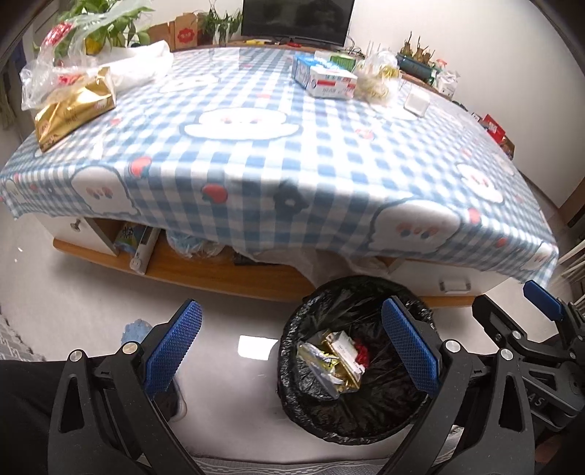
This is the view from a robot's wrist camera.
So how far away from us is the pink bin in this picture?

I can't spot any pink bin.

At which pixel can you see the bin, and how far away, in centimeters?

<351, 362>, 46.2 centimetres

